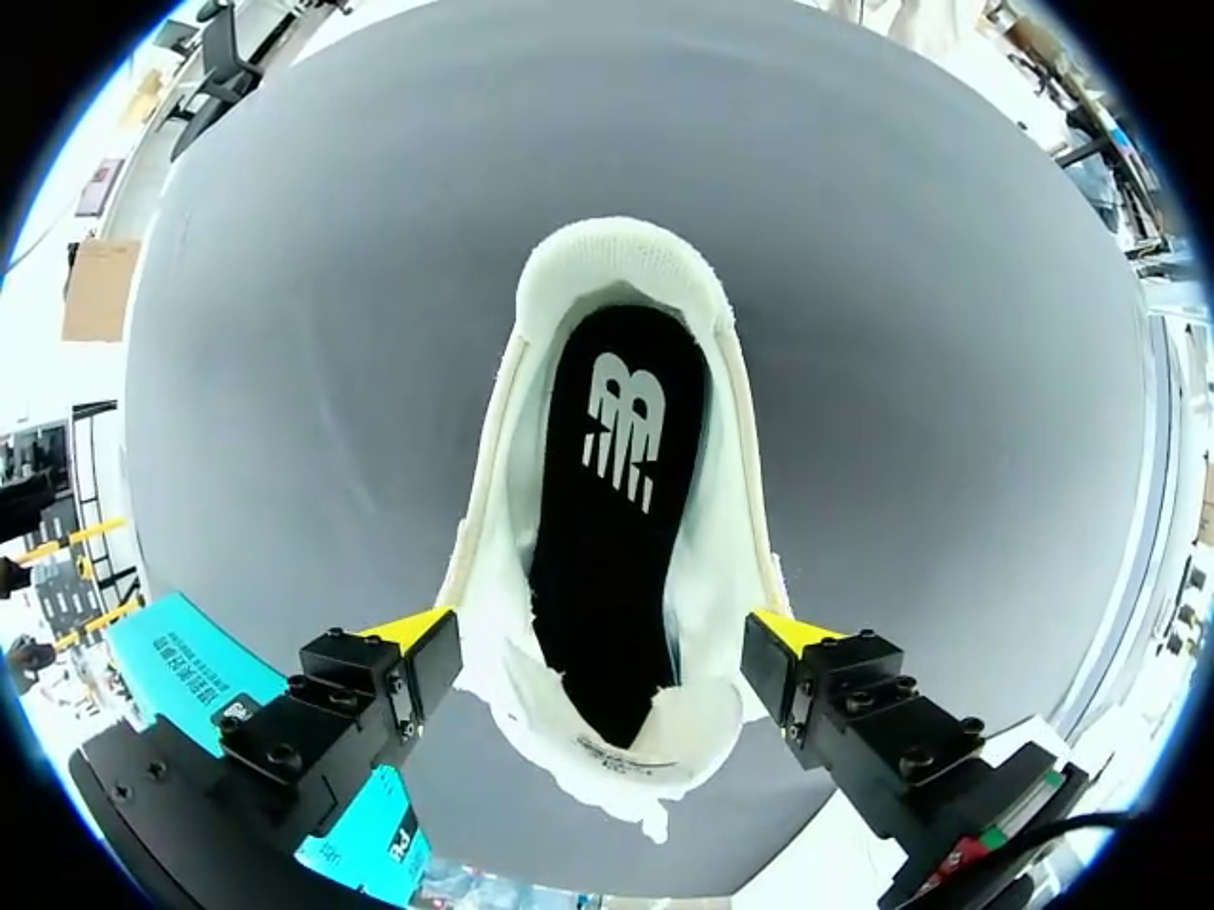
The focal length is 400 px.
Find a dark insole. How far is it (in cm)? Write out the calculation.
Position in the image: (630, 389)
Edge pixels: (542, 516), (676, 531)
Apparent size = √((676 − 542)² + (531 − 516)²) = 135 px
Real size ≈ 5.5 cm
Depth = focal length × real size ÷ apparent size = 400 × 5.5 ÷ 135 = 16.3 cm
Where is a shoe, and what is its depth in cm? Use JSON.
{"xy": [651, 526], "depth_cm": 15.9}
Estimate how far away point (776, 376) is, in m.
0.181
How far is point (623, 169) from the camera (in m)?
0.172
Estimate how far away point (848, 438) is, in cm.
18.2
